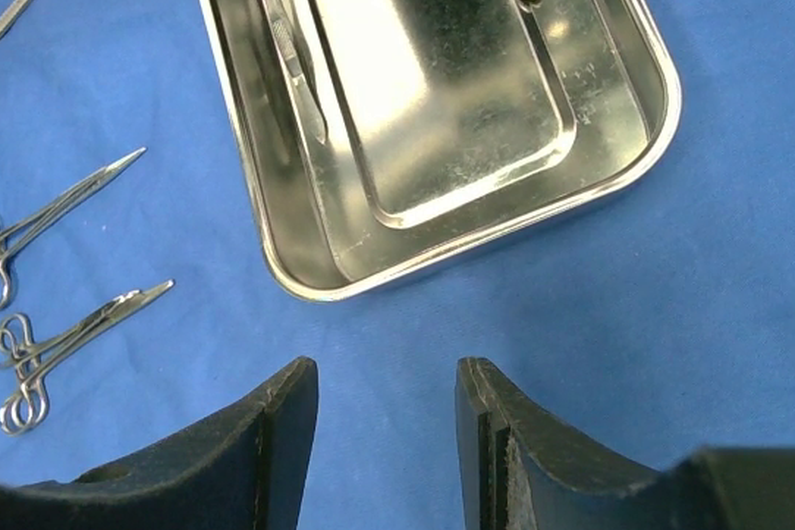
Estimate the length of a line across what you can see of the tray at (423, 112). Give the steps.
Real size ≈ 16.0 cm
Edge pixels: (234, 129), (653, 21)
Apparent size = √((653 − 234)² + (129 − 21)²) = 433 px
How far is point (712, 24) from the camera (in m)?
0.214
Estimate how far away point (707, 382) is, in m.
0.205
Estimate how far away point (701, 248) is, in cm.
21.0
